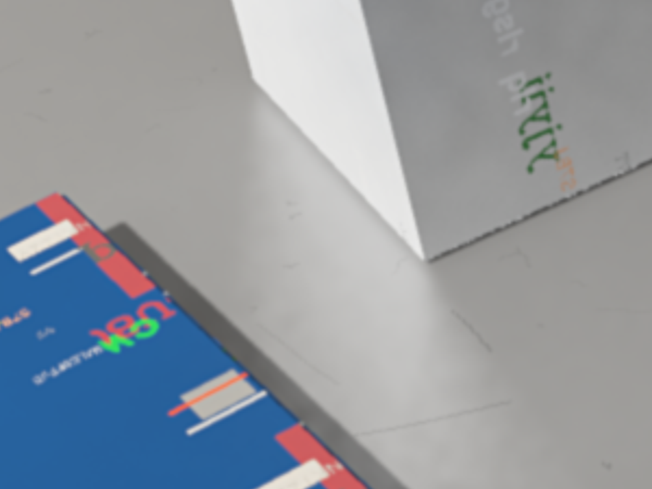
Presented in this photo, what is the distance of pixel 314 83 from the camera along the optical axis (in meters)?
0.50

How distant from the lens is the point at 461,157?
47.5 centimetres

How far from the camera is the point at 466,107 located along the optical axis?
47.1 cm

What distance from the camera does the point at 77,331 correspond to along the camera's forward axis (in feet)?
1.54

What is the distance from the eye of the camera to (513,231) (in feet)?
1.58

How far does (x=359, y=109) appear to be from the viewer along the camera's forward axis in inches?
18.87
